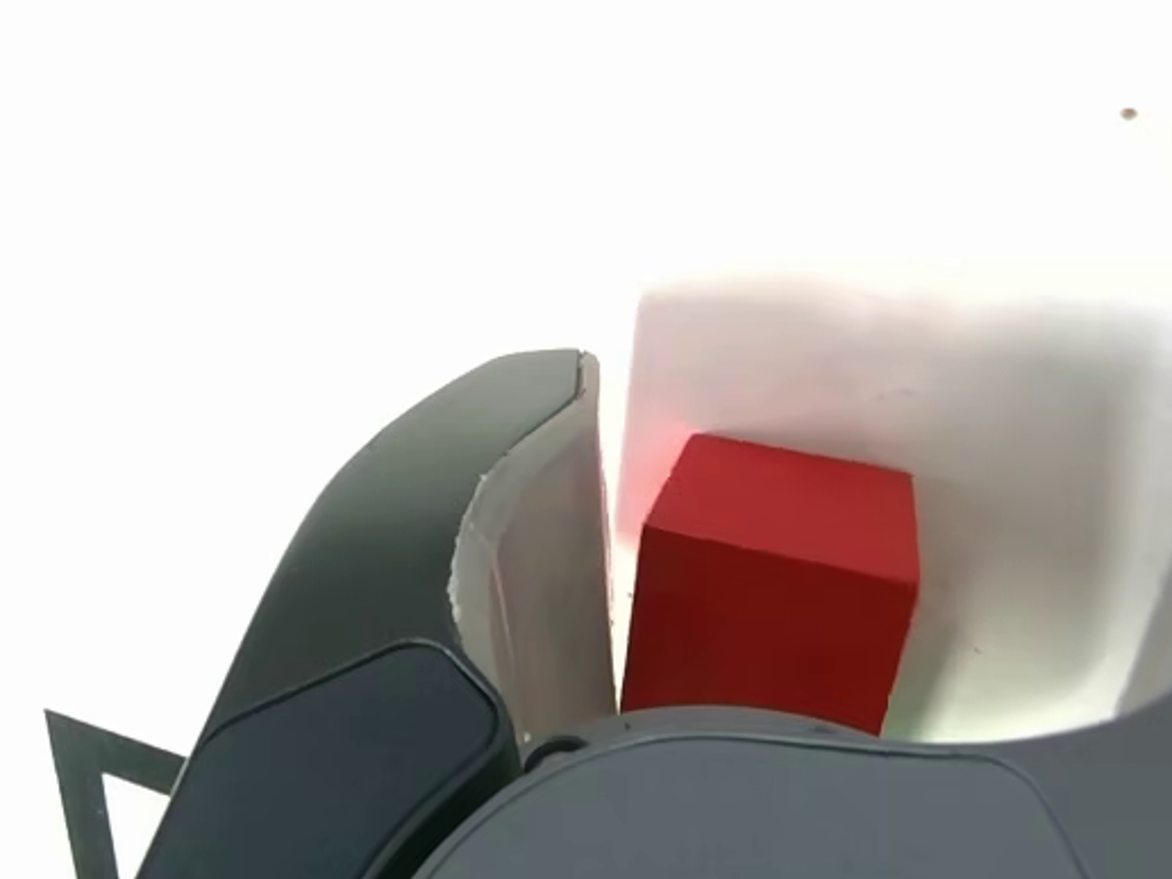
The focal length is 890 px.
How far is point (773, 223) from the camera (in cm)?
15.0
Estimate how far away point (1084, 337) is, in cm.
14.1
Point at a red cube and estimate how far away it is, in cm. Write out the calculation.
Location: (777, 589)
Endpoints: (636, 569), (916, 601)
Apparent size = sqrt((916 - 636)**2 + (601 - 569)**2) = 282 px
Physical size ~ 3.9 cm
Depth = focal length * physical size / apparent size = 890 * 3.9 / 282 = 12.3 cm
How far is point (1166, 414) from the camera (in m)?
0.141
